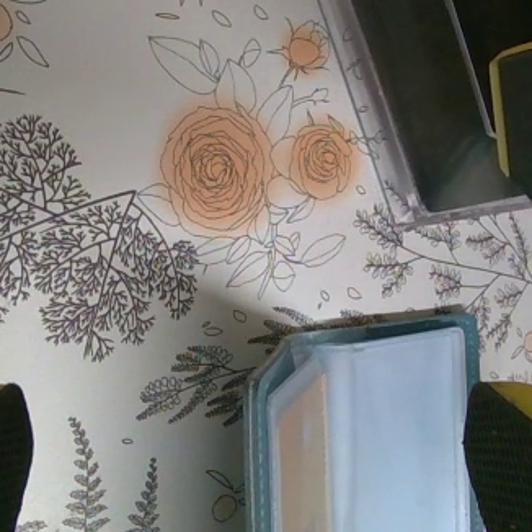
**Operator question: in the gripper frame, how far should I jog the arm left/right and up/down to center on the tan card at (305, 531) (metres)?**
Right 0.019 metres; down 0.112 metres

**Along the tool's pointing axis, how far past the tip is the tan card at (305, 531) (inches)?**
2.4 inches

